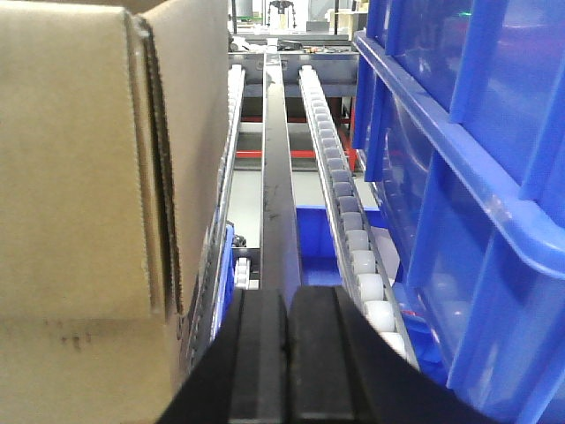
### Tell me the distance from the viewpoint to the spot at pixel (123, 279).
It's roughly 16.9 cm from the lens.

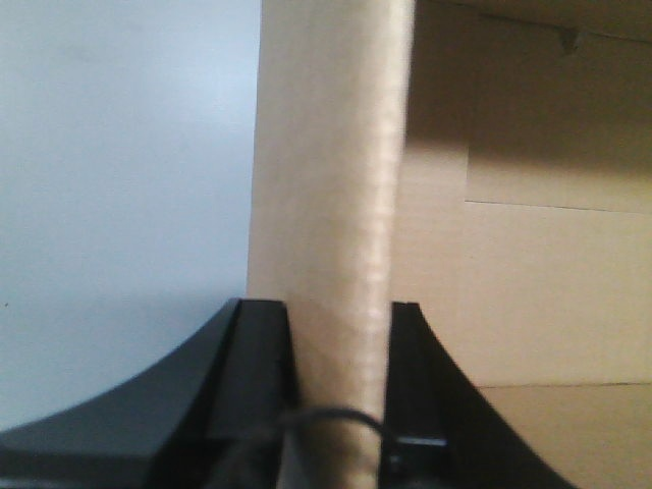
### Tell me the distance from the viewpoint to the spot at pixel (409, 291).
It's roughly 32.7 cm from the lens.

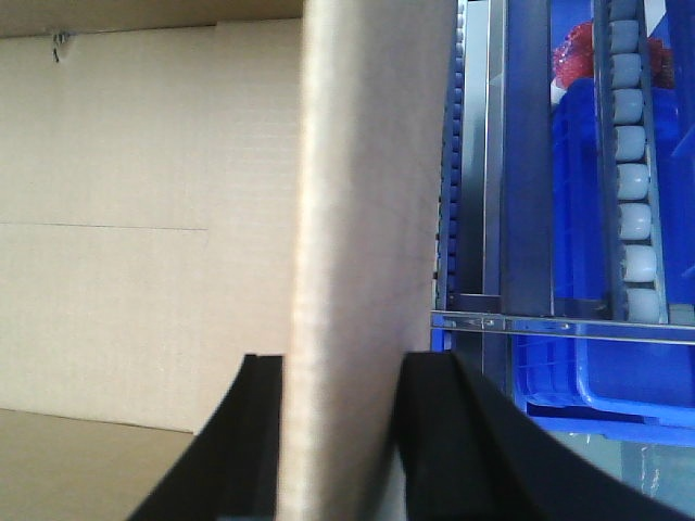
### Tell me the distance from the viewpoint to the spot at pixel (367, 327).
It's roughly 8.5 cm from the lens.

